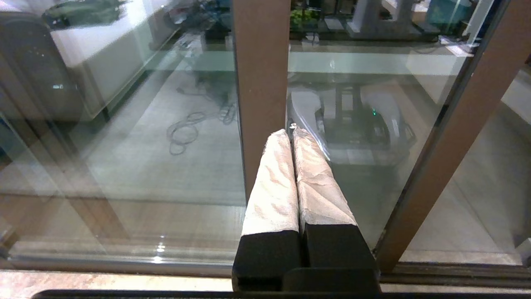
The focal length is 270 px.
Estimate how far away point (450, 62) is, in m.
0.438
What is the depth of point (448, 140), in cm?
54.9
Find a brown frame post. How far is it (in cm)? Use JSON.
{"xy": [260, 17], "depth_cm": 35.3}
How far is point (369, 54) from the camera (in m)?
0.437
